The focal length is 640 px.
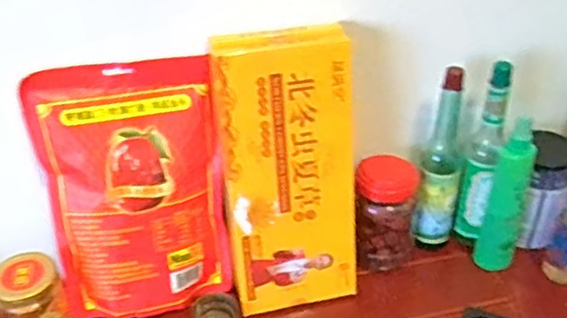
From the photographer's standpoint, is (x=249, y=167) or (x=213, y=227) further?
(x=213, y=227)

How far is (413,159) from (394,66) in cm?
11.4

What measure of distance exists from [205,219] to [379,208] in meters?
0.194

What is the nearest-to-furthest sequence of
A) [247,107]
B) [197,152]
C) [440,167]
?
1. [247,107]
2. [197,152]
3. [440,167]

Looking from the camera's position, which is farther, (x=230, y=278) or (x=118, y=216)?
(x=230, y=278)

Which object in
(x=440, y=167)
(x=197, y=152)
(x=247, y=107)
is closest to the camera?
(x=247, y=107)

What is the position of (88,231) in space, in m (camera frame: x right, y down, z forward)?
(-0.202, 0.075, 0.667)

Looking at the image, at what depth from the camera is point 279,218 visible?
2.215 feet

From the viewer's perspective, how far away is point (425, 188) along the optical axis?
74.3 centimetres

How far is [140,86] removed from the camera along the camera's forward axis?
65.0cm

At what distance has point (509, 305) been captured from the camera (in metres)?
0.784

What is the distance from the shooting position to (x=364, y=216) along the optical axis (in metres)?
0.740

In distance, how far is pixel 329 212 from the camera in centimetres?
68.2

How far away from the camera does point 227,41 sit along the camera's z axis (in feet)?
2.072

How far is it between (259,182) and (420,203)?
0.213 metres

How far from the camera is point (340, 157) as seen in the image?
0.660m

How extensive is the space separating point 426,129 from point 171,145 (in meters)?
0.291

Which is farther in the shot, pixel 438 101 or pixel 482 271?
pixel 482 271

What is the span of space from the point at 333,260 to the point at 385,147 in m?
0.155

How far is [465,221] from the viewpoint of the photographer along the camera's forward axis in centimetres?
78.6

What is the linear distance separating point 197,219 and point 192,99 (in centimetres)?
13.0

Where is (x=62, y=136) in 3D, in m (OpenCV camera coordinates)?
(-0.218, -0.022, 0.634)

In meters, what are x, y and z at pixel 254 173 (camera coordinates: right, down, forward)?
(-0.029, 0.015, 0.650)
